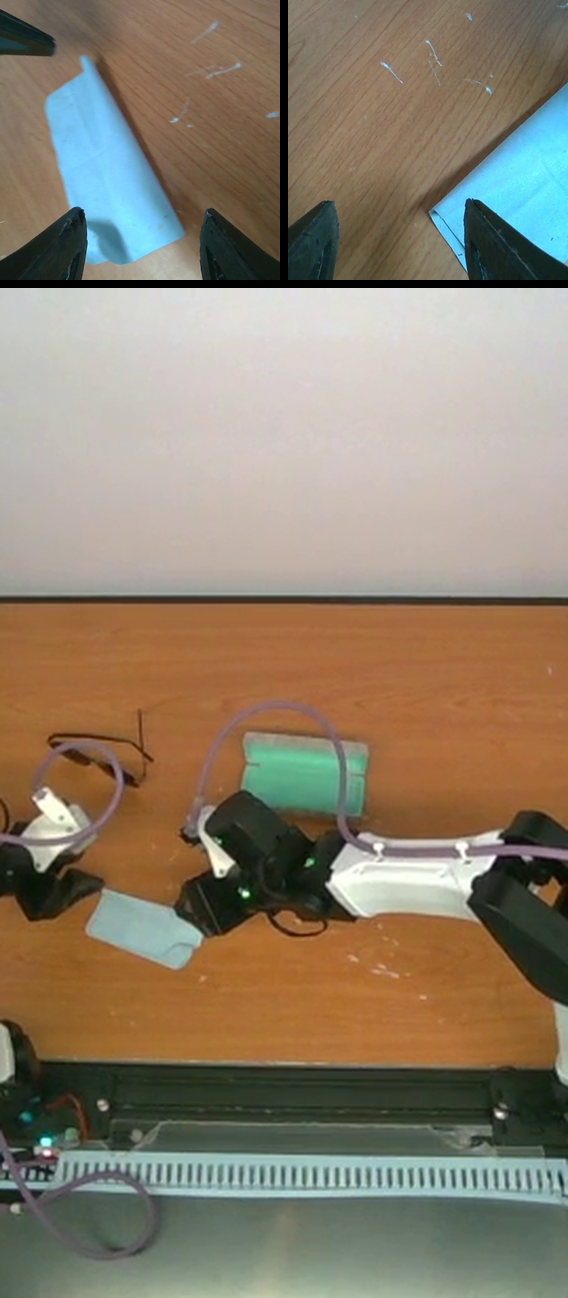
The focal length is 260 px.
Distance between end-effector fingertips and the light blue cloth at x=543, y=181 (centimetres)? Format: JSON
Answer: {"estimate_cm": 9.0}
